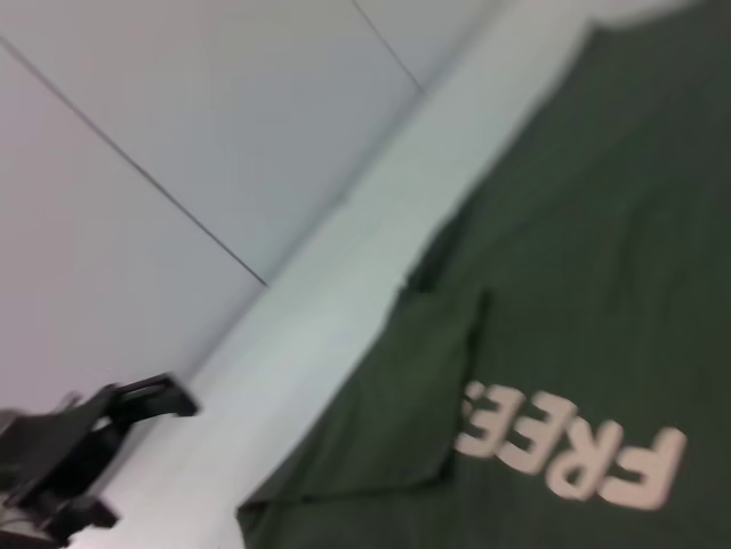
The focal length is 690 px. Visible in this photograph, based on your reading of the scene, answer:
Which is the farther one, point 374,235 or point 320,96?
point 320,96

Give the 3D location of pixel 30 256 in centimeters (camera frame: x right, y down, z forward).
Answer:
(-40.5, -2.3, 82.8)

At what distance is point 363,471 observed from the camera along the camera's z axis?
514 mm

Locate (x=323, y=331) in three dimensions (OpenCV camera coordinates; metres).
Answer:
(-0.052, 0.059, 0.738)

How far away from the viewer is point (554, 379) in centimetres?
44.8

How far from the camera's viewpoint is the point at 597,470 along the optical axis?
0.378 metres

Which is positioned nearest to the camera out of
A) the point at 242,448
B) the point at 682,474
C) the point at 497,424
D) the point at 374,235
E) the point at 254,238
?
the point at 682,474

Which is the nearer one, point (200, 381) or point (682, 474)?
point (682, 474)

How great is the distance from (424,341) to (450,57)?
2.152 feet

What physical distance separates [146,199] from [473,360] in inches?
21.34

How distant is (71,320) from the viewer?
2.805 feet

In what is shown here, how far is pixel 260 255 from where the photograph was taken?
0.965m

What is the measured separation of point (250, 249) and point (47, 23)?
363 mm

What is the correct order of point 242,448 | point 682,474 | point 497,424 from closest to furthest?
point 682,474
point 497,424
point 242,448

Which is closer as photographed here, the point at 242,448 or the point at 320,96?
the point at 242,448

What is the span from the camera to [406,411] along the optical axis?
52.9cm

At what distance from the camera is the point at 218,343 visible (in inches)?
37.05

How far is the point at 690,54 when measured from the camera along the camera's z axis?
0.620 meters

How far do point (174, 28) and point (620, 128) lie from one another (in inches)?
22.67

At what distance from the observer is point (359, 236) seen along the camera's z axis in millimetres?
857

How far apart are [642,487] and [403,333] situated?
27.5 cm

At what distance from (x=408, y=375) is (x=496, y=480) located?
15.2 cm

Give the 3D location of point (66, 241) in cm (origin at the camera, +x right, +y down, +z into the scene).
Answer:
(-37.0, -4.1, 84.6)
